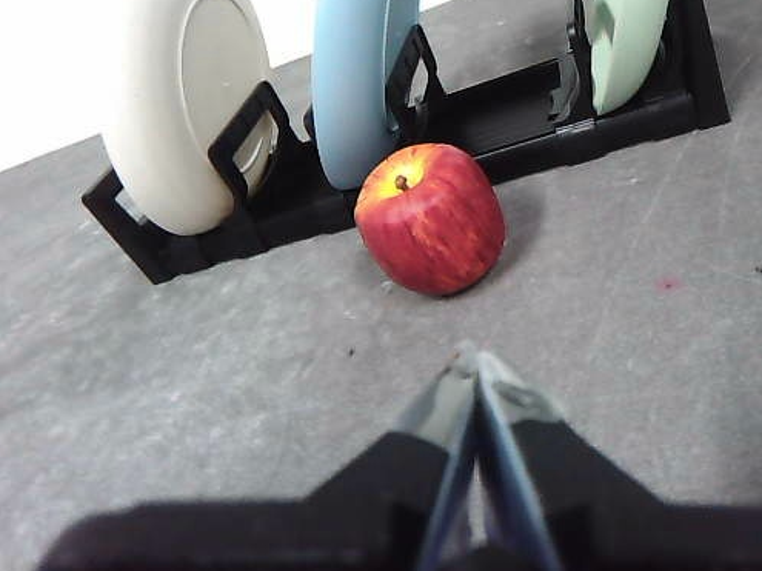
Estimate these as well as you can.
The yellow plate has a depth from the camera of forty centimetres.
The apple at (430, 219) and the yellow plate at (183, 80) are nineteen centimetres apart.
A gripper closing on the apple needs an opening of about seven centimetres.
